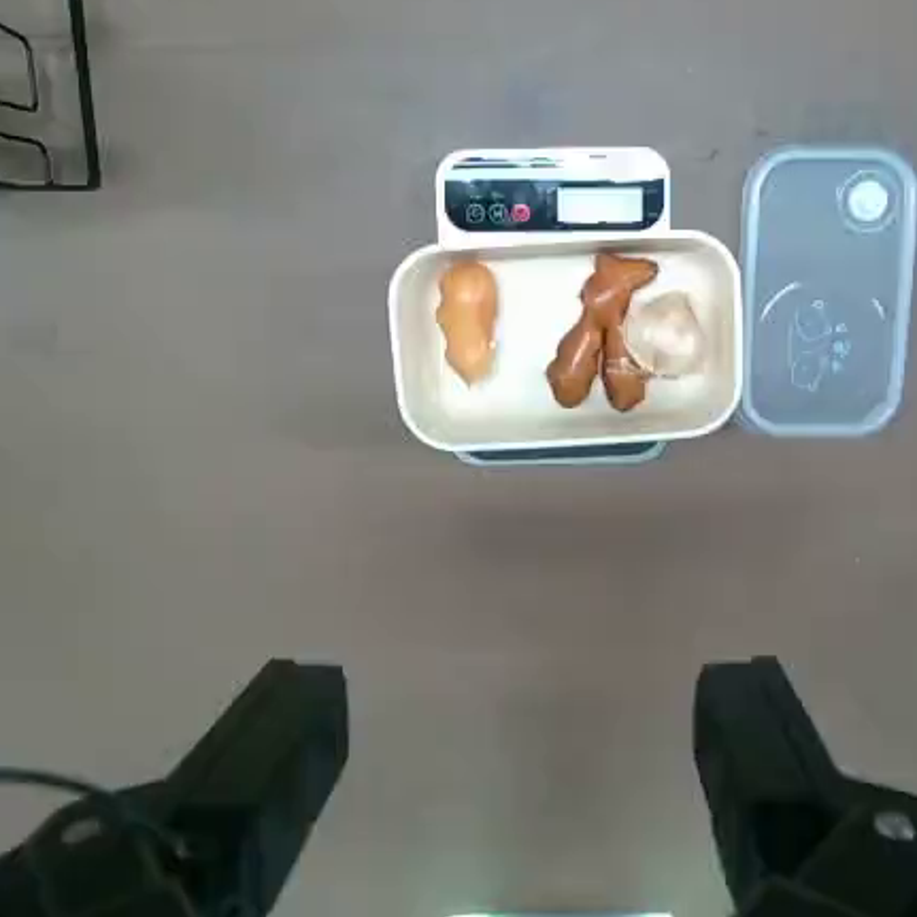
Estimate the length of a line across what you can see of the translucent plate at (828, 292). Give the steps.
True size ~ 19.3 cm
Edge pixels: (829, 147), (829, 435)
Size in pixels = 435 - 147 = 288 px
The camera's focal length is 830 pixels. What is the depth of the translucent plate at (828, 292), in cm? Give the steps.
Distance from the camera = focal length * true size / size in pixels = 830 * 19.3 / 288 = 55.6 cm
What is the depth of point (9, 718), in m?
0.615
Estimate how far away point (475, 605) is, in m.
0.601
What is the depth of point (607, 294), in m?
0.498
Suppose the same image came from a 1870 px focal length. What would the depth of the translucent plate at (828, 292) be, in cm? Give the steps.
Distance from the camera = focal length * true size / size in pixels = 1870 * 19.3 / 288 = 125.3 cm
